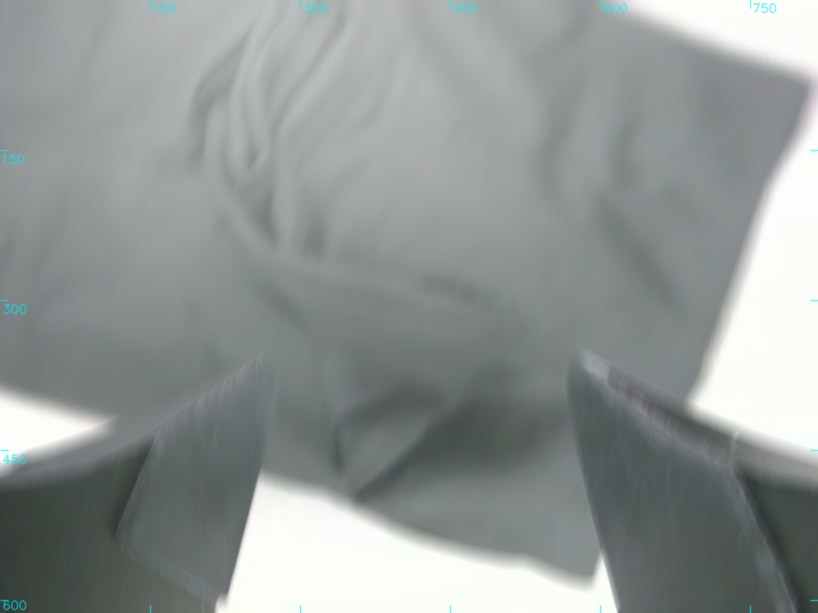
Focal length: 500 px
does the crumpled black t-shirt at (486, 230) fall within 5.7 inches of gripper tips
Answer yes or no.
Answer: Yes.
